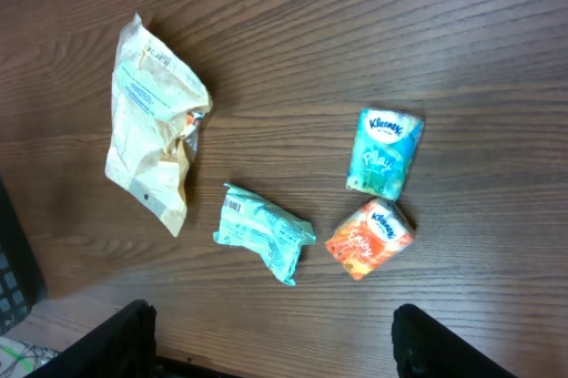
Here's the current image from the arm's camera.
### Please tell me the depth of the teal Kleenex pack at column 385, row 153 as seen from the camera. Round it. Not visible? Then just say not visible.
31 cm.

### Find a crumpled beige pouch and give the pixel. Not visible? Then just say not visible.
column 154, row 124

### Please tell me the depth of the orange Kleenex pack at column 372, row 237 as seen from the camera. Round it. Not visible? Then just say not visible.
34 cm.

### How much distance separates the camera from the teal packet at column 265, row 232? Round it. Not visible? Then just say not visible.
39 cm.

